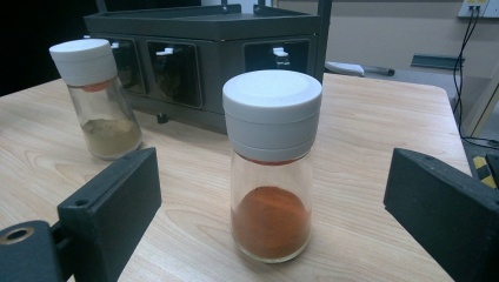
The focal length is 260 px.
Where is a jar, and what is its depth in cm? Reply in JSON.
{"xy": [272, 96], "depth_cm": 12.4}
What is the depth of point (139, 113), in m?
0.431
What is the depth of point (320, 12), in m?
0.282
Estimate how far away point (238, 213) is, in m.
0.171
